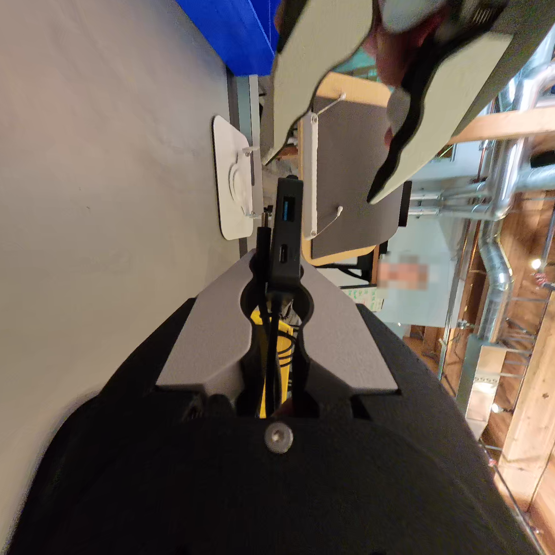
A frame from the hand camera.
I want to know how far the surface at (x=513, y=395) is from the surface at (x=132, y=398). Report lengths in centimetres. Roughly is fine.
512 centimetres

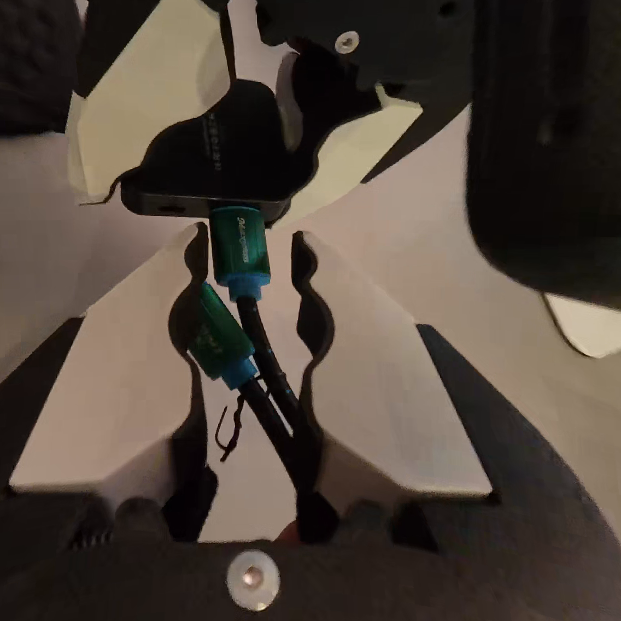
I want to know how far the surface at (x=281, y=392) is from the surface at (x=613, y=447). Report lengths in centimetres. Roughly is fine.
34 centimetres

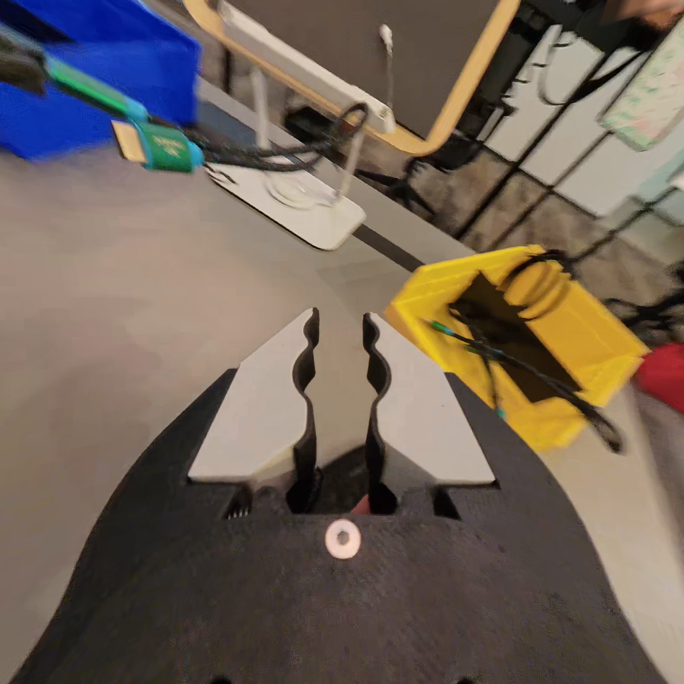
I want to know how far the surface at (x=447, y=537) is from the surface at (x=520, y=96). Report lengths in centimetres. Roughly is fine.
462 centimetres

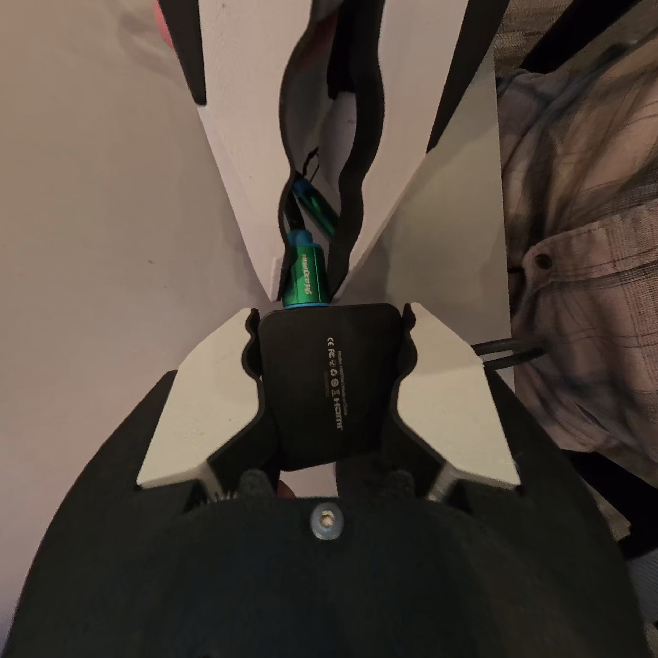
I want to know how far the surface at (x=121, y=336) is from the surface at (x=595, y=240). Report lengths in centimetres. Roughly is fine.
30 centimetres

